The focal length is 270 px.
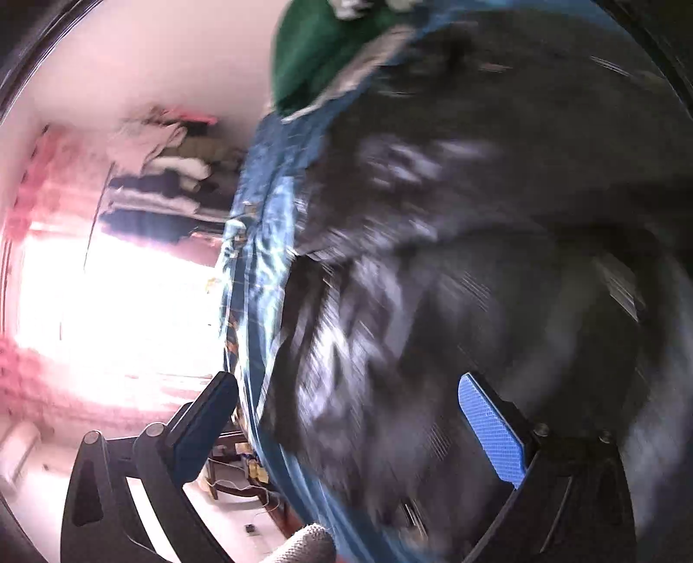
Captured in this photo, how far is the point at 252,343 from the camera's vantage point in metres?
0.426

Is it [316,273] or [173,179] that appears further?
[173,179]

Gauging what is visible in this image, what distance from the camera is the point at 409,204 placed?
0.216 metres

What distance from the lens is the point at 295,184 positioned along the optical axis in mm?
403

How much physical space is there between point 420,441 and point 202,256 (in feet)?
5.346

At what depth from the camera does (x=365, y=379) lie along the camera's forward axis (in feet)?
0.749

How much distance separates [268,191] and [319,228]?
0.933 feet

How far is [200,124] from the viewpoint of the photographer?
1.225 meters

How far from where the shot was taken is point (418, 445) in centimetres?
17.4

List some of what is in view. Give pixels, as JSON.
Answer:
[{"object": "bright window", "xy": [108, 303]}]

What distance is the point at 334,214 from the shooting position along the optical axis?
295mm

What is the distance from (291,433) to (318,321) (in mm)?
147

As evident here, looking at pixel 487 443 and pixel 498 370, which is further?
pixel 498 370

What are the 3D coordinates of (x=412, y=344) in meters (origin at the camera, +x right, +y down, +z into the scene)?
(0.052, 0.038, 0.199)

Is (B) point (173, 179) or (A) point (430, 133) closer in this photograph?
(A) point (430, 133)

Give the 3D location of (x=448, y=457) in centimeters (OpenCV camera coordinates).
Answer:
(7.2, 11.4, 15.3)

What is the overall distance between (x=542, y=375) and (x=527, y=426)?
0.083m

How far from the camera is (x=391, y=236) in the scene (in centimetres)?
22.8
